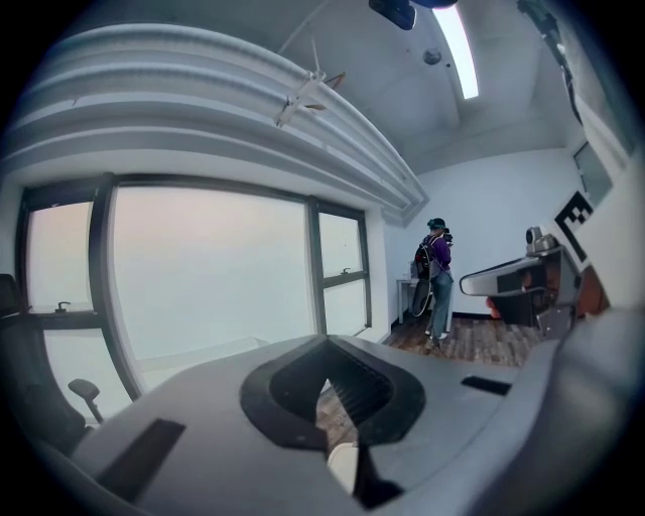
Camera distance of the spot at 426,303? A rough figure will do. About 151 centimeters.
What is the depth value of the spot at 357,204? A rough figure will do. About 182 centimeters.
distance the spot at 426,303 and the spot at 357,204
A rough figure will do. About 146 centimeters.
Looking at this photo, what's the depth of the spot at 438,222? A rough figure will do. About 159 centimeters.
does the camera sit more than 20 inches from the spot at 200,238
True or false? True.
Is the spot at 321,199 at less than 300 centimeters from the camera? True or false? True.
